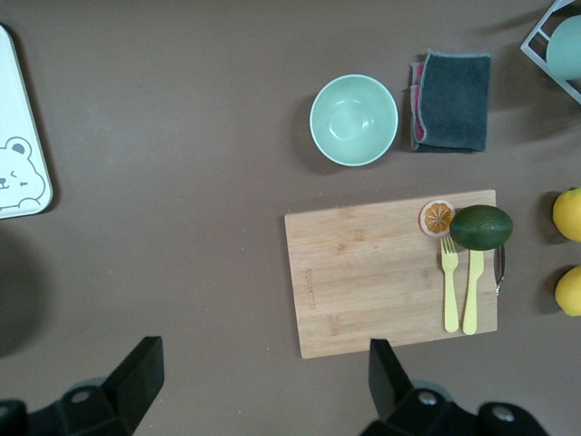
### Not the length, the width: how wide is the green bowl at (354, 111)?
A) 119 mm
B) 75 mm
A

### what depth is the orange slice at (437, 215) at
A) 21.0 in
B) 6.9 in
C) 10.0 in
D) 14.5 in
A

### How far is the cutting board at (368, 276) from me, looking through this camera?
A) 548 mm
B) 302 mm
A

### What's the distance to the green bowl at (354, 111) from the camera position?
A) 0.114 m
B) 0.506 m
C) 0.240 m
B

